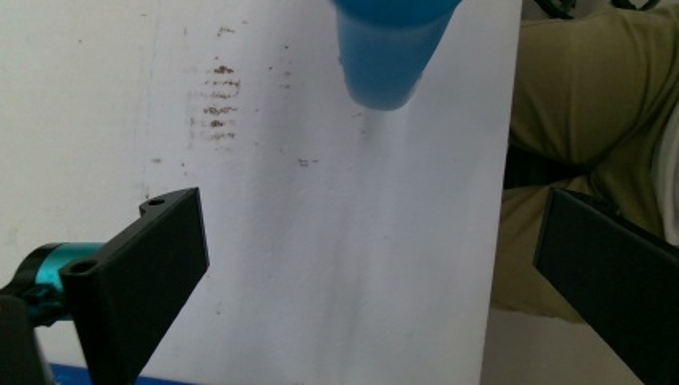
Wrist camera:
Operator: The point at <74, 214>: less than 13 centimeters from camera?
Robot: no
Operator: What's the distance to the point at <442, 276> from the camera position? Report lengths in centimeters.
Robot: 28.4 centimeters
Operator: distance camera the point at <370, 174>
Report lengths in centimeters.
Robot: 28.6 centimeters
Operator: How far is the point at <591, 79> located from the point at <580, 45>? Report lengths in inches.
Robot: 1.6 inches
